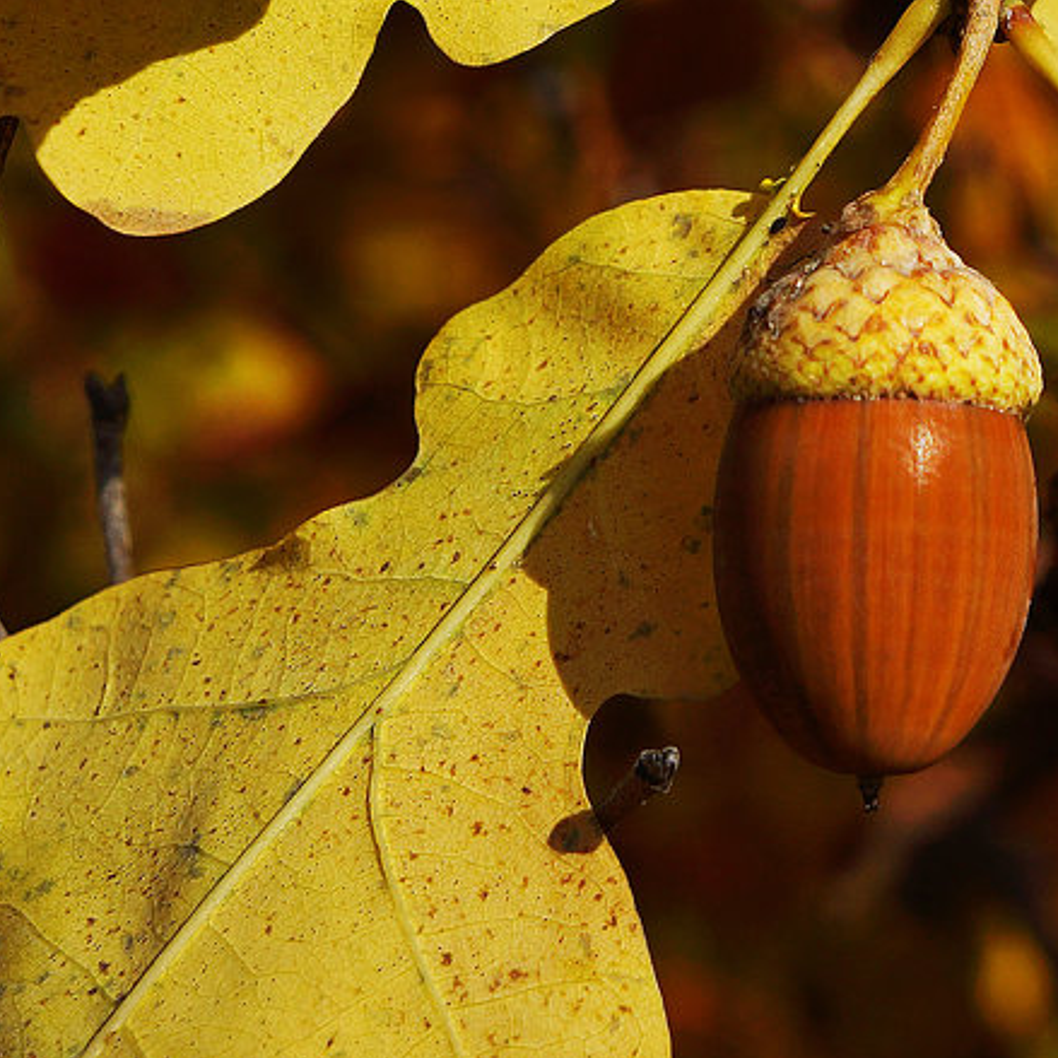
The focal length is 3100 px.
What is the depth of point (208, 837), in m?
0.16
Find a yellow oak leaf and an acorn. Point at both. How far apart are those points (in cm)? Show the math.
Yellow oak leaf: pixel (251, 943), depth ≈ 16.2 cm
Acorn: pixel (876, 497), depth ≈ 16.4 cm
Difference across the image ≈ 4.0 cm
Depth difference = 16.4 − 16.2 = 0.2 cm
Straight-line distance = √(difference across the image² + depth difference²) = √(4.0² + 0.2²) = 4.0 cm
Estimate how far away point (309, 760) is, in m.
0.16
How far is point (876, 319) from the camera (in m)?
0.16
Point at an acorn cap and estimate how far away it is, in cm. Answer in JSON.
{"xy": [885, 324], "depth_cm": 16.4}
